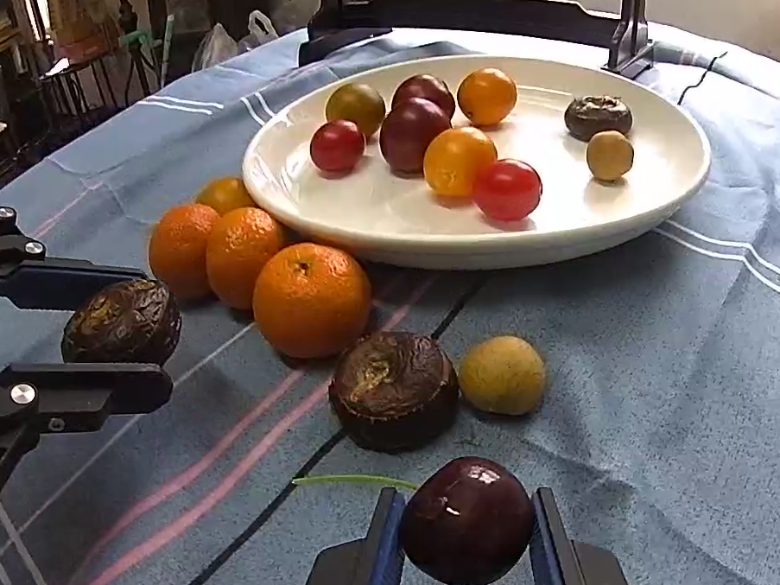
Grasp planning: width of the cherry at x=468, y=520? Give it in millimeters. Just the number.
26
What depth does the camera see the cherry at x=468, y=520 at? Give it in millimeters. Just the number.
105
